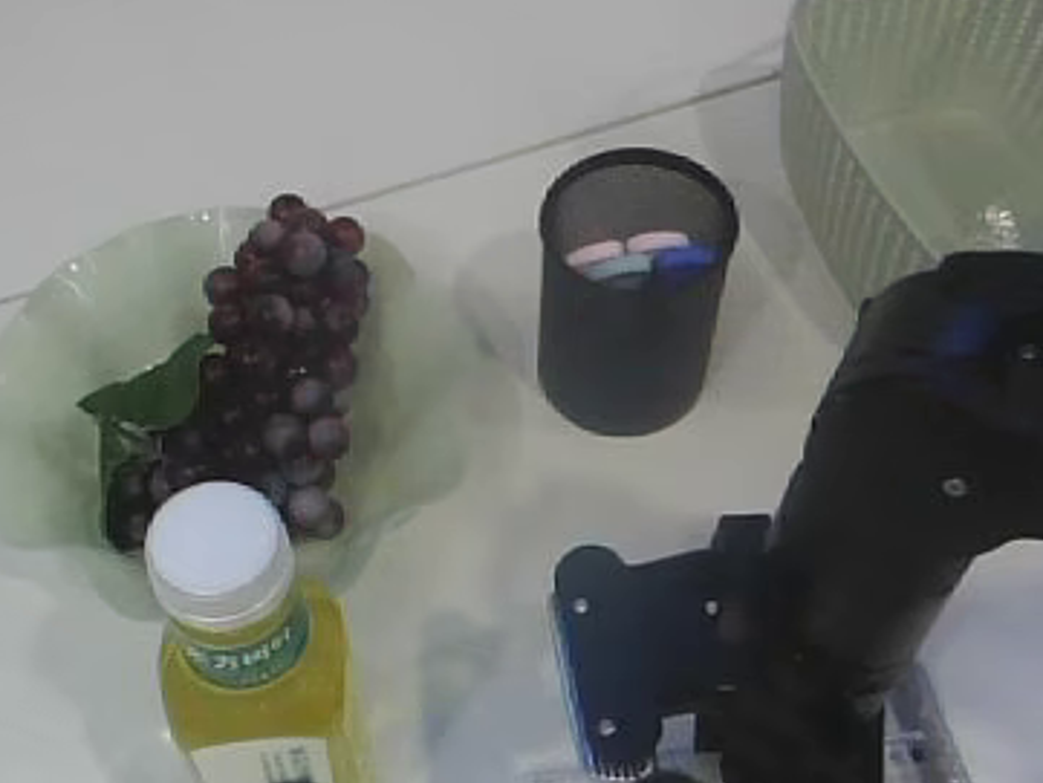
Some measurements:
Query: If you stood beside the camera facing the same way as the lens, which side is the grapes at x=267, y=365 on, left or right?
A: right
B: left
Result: B
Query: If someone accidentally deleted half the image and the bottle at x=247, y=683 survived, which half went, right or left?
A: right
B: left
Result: A
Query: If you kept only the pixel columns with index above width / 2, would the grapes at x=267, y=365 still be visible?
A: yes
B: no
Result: B
